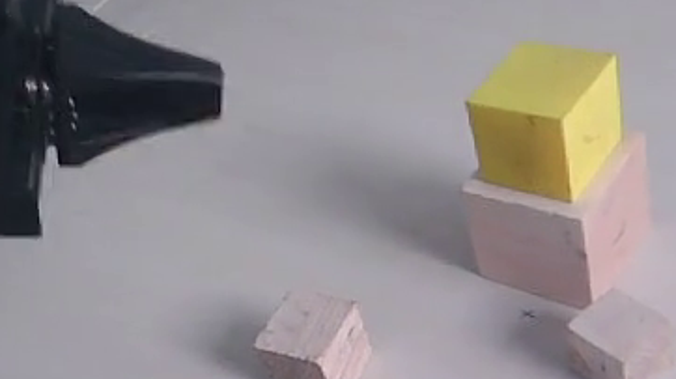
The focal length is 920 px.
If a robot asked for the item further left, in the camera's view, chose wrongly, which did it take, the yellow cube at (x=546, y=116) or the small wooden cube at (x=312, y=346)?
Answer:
the yellow cube
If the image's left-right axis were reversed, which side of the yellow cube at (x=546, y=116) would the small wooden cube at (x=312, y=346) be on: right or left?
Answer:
right
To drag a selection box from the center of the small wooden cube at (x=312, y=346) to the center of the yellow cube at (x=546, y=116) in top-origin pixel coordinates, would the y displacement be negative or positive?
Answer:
negative
